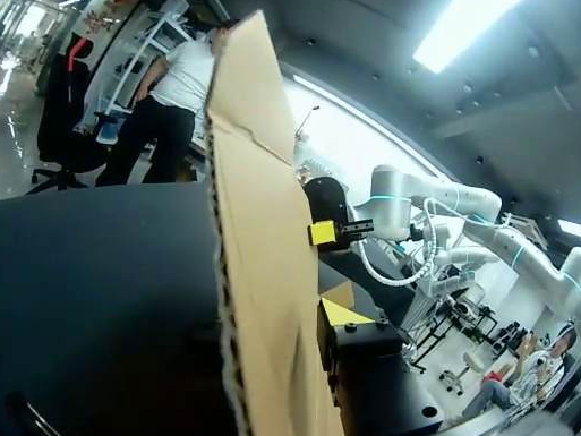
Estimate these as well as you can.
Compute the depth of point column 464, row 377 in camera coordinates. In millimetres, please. Approximately 1972 millimetres.
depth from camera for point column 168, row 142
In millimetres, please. Looks like 1134 millimetres.
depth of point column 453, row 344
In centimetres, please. The camera is 291.6 centimetres from point column 453, row 344.
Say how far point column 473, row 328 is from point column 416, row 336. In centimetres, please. roughly 382.1 centimetres
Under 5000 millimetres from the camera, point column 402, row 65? Yes
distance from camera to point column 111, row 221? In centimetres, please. Close to 30.6 centimetres.
